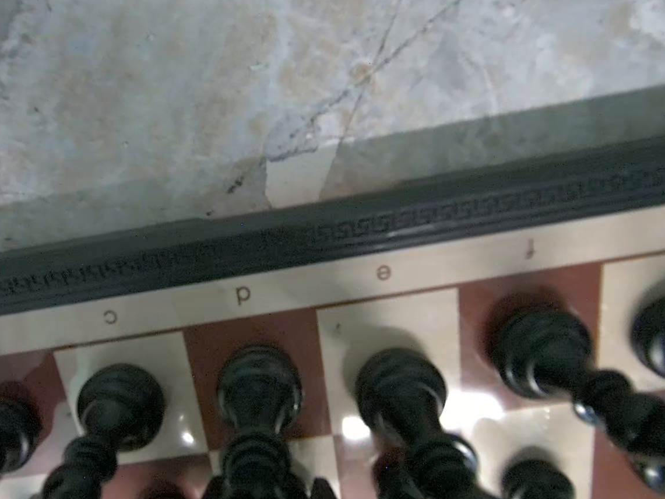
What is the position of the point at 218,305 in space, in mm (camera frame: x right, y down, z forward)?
(-26, 12, 85)

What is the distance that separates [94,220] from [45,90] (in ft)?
0.098

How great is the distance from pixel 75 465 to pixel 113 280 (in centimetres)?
3.5

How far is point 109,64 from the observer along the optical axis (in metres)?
0.085

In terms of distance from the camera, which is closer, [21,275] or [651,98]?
[21,275]

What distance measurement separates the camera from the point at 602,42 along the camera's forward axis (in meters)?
0.103

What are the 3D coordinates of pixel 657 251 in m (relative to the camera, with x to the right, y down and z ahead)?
(0.067, 0.001, 0.097)

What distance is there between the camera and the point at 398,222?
0.087 metres

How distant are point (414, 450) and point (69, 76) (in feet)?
0.340

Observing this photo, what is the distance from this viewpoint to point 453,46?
0.098 metres

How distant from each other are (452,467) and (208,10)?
3.83 inches

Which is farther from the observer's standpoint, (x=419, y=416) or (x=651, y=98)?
(x=651, y=98)

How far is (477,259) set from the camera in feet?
0.301

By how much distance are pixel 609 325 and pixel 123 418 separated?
0.108m

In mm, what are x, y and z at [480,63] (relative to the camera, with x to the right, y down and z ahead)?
(32, -39, 99)

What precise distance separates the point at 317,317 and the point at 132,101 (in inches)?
2.53

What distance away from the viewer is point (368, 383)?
0.292 ft

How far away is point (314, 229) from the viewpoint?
8.5 cm

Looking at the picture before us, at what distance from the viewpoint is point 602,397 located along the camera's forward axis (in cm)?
7.4

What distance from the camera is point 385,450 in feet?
0.322
